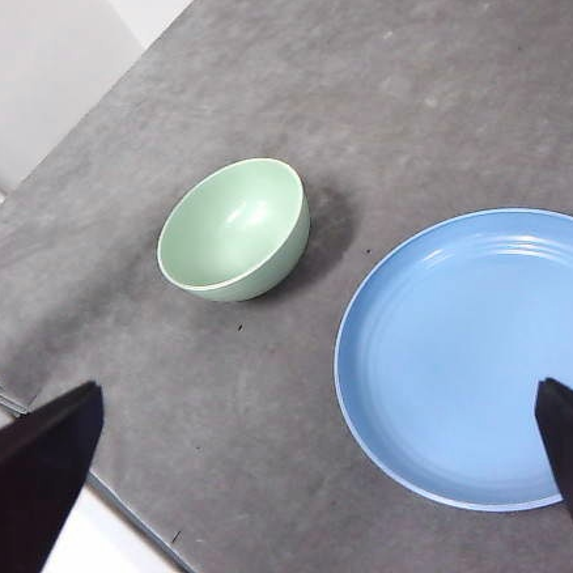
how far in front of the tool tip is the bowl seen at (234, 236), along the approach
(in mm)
409

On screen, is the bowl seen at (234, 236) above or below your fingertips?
above

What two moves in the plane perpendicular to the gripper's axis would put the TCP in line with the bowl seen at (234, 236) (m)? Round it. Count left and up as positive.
(0.08, -0.11)

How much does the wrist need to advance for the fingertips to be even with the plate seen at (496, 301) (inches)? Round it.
10

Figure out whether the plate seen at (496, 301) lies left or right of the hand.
right

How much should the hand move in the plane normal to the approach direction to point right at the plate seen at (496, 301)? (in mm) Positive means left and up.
(-118, -98)

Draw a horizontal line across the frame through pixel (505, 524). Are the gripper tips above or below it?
above

